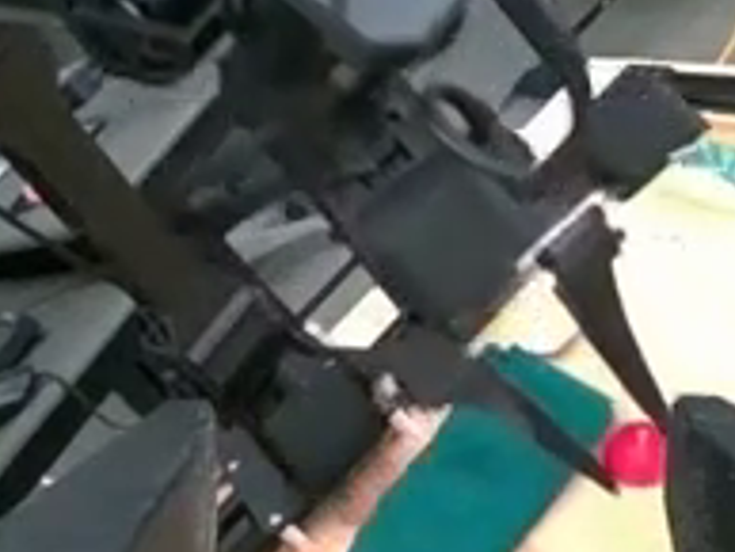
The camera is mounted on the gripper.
(1) Distance between the spot at pixel 649,504 and the spot at pixel 725,36 please
A. 238.1 cm
B. 450.8 cm
Solution: A
(2) What distance is the spot at pixel 436,39 from the camera at?
A. 64.3 cm
B. 40.6 cm
Solution: B
(3) what depth is the spot at pixel 97,397 at
A. 119.9 cm
B. 82.3 cm
Solution: A
(4) Give me the depth of the spot at pixel 649,138.
A. 71.1 cm
B. 114.3 cm
C. 27.5 cm
D. 44.2 cm
Solution: D
(5) In this image, which is closer: the spot at pixel 649,504 or the spot at pixel 725,36?
A. the spot at pixel 725,36
B. the spot at pixel 649,504
Solution: B
(6) The spot at pixel 215,348 further away than the spot at pixel 367,325?
A. Yes
B. No
Solution: B
(7) Distance, the spot at pixel 215,348 to the spot at pixel 367,325?
A. 41.1 cm
B. 10.3 cm
C. 5.1 cm
D. 20.6 cm
Solution: D
